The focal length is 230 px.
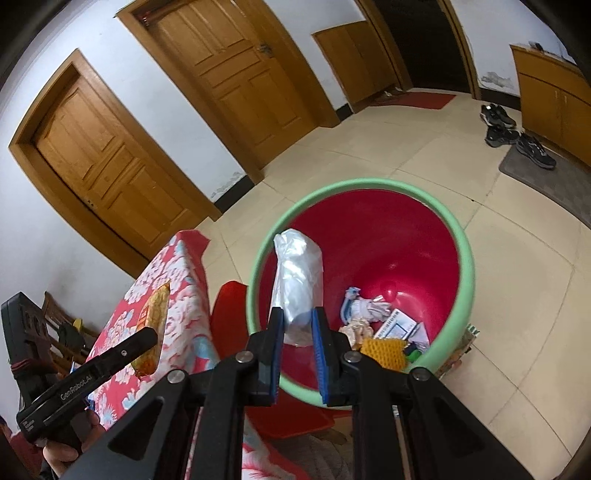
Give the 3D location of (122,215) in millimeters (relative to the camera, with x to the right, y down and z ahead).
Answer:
(-1541, -367, 1558)

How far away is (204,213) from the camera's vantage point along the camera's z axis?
6.166ft

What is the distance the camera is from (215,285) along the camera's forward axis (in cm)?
125.8

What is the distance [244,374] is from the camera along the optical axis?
73 millimetres

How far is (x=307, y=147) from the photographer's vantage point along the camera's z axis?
5.788 ft

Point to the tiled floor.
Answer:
(517, 295)

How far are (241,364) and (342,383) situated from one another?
3.7cm

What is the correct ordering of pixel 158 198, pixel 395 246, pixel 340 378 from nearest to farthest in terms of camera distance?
pixel 340 378 < pixel 395 246 < pixel 158 198

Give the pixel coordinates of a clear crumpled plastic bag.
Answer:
[297, 273]

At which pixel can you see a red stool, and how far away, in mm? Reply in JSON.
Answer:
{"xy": [231, 314], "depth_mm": 348}

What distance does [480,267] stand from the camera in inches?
22.49

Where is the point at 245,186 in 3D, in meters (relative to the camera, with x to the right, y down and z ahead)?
(-0.412, -0.571, 1.745)

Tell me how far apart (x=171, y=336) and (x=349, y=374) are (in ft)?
0.845

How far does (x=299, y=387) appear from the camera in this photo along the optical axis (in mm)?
167

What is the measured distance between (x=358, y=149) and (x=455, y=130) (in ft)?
2.281

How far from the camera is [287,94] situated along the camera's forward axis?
1678mm

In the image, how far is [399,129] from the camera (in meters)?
1.295

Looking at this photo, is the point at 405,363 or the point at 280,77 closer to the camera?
the point at 405,363

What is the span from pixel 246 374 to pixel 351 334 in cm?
30.7

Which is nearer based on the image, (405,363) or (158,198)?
(405,363)
